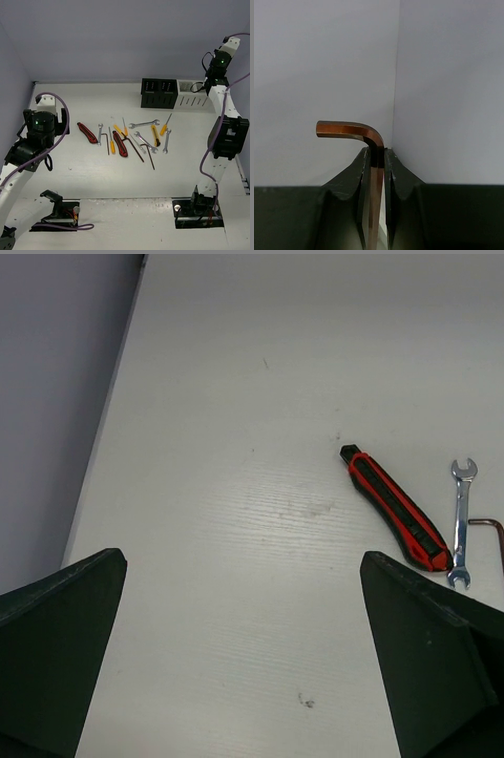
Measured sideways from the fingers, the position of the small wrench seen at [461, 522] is 20.9 cm right.
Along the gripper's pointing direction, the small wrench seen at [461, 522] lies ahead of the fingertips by 16.9 cm.
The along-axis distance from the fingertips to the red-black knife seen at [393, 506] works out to 18.0 cm.
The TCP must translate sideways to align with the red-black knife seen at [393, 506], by 14.0 cm right.
